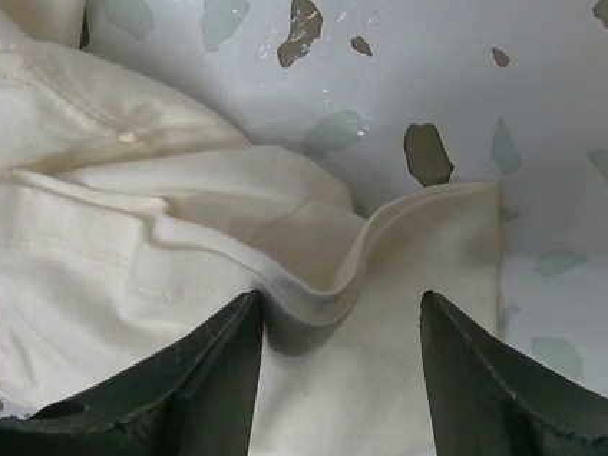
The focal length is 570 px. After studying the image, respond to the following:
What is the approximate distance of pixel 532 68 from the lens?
0.128m

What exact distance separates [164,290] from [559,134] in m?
0.116

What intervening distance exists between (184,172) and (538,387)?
112 mm

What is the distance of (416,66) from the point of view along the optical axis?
0.139 m

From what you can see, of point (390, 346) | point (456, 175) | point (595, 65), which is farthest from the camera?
point (390, 346)

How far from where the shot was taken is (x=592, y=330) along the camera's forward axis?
156 millimetres

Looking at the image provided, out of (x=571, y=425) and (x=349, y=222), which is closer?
(x=571, y=425)

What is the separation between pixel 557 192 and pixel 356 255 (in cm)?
5.5

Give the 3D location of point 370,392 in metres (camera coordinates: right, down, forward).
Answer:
(0.021, 0.053, 0.179)

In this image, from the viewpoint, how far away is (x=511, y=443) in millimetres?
68

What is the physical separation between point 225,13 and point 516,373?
0.386 ft

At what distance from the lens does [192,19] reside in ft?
0.519

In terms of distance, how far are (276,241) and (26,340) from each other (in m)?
0.105

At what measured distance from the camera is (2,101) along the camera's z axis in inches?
5.92

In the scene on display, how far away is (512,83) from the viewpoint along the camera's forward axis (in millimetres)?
132

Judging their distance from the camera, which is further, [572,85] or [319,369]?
[319,369]

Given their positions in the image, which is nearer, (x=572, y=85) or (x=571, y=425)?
(x=571, y=425)

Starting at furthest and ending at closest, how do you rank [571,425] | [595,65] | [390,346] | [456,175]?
[390,346] > [456,175] > [595,65] > [571,425]

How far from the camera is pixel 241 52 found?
15.7cm

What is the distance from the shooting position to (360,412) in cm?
18.0

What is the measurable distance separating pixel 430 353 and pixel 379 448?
0.244 feet

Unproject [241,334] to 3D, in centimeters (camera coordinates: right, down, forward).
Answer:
(-1.3, 2.2, 11.9)

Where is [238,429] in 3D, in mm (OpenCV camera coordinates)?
(-13, 41, 116)
